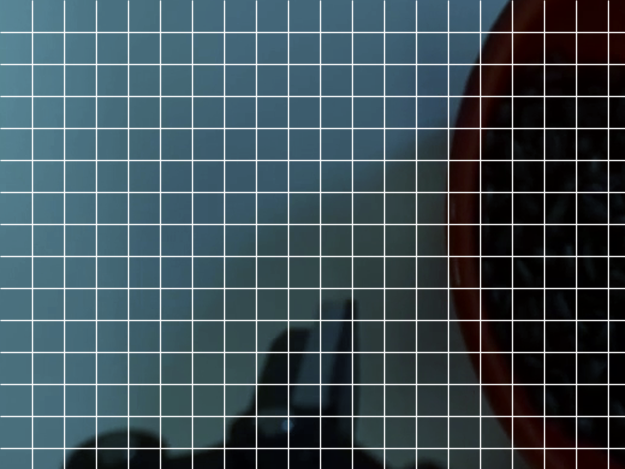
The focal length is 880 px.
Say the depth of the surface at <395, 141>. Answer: Roughly 0.244 m from the viewpoint.
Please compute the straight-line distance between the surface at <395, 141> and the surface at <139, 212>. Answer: Looks like 0.071 m.
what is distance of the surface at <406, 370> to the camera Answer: I'd estimate 0.241 m.
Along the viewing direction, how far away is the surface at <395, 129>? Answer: The surface at <395, 129> sits about 0.245 m away.
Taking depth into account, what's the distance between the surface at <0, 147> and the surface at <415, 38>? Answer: Somewhere around 0.111 m.
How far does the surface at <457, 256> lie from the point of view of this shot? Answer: 0.185 m or so.
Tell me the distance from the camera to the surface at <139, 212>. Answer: It's about 0.227 m away.
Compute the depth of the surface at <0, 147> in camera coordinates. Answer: It's roughly 0.221 m from the lens.
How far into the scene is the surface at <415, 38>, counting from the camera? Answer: Estimated at 0.248 m.
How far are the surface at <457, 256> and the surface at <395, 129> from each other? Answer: Looks like 0.069 m.
